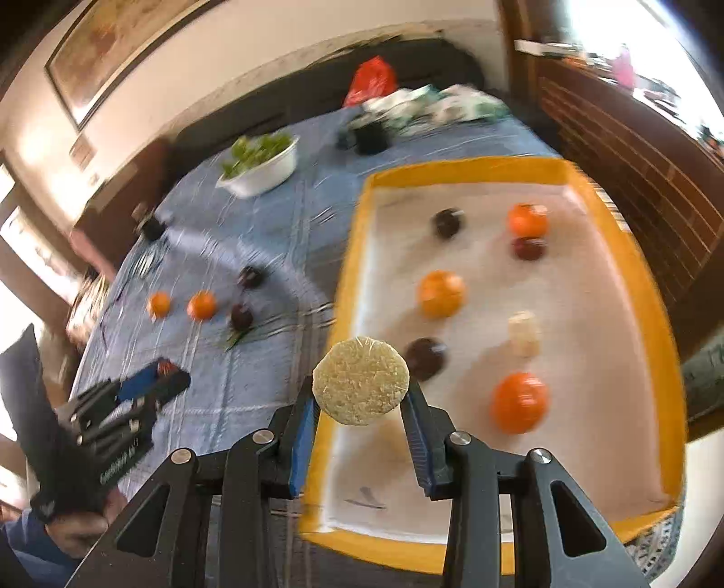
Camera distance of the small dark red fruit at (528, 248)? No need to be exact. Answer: about 19 cm
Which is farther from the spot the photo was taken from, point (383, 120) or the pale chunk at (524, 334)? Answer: point (383, 120)
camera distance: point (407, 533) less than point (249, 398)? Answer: yes
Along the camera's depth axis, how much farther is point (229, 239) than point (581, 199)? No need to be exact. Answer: about 13 cm
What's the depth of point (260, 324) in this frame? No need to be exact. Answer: about 26 cm
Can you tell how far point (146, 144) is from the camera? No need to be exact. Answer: about 134 cm
